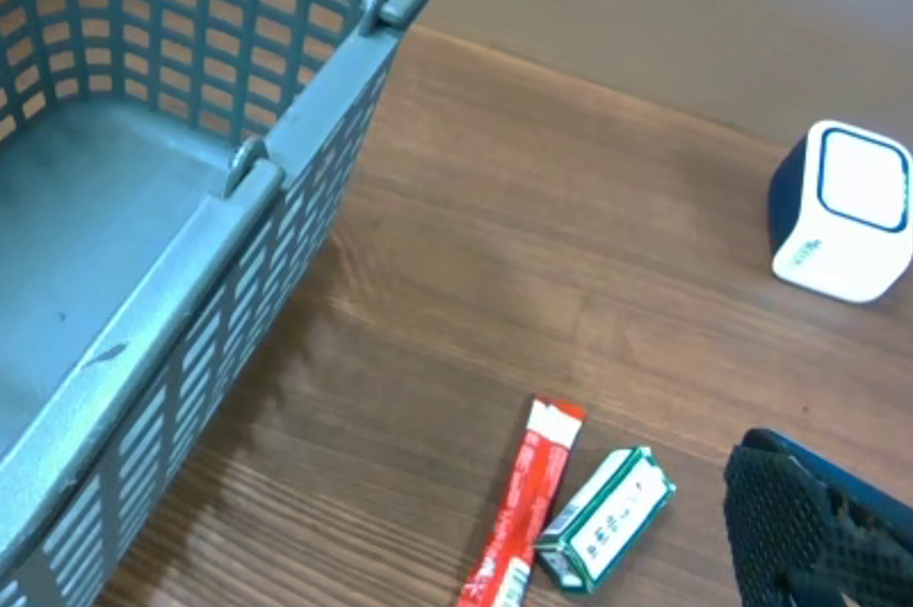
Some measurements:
would 210 mm of forward travel leave the gripper short of the basket near (306, 144)
True or false?
false
Should the TCP slide left or right to align with the basket near (306, 144)? Use a full sentence.
To reach the basket near (306, 144), the hand has to go left.
